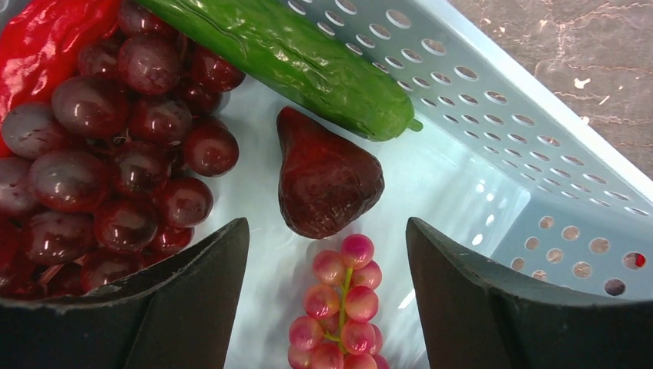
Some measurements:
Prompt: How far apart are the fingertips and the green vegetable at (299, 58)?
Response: ~7.2 centimetres

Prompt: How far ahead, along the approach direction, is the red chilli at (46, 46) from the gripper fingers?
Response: ~3.3 centimetres

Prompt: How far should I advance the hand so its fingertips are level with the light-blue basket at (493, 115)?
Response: ~2.6 centimetres

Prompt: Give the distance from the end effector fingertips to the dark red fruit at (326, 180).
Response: ~2.9 centimetres

